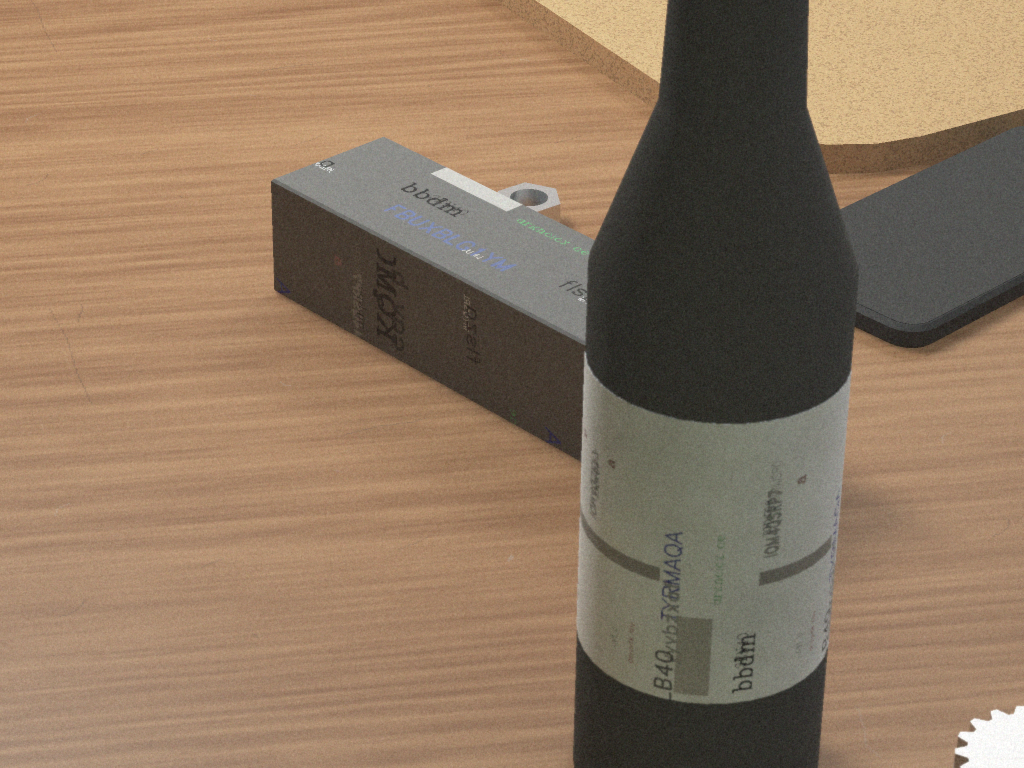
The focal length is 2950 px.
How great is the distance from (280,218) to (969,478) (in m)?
0.228

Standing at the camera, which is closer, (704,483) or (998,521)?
(704,483)

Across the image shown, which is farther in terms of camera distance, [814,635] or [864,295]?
[864,295]

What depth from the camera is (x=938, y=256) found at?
93.5 cm

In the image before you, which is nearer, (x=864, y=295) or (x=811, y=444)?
(x=811, y=444)

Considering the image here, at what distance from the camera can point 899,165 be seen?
1.007 m

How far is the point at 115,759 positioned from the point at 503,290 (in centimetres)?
19.7

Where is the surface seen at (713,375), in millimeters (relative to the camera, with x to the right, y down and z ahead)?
(43, -2, 633)

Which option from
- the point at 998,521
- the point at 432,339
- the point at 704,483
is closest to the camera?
the point at 704,483

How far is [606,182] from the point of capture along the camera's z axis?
3.266 ft

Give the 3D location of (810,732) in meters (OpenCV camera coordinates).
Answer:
(0.071, 0.083, 0.698)

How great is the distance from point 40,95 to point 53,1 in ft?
0.278

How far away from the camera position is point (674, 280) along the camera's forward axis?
62.8cm

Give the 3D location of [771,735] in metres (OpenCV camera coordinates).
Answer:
(0.060, 0.082, 0.686)

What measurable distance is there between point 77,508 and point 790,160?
27.6 centimetres

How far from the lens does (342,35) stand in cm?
109.8

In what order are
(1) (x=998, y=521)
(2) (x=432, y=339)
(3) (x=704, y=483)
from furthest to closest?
1. (2) (x=432, y=339)
2. (1) (x=998, y=521)
3. (3) (x=704, y=483)

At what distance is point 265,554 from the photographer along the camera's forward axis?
0.799 metres

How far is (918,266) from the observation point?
92.9cm

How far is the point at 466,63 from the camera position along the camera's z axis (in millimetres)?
1078

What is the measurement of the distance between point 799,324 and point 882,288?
0.291 metres

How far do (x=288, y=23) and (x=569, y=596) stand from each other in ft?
1.276

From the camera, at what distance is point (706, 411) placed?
2.091 ft
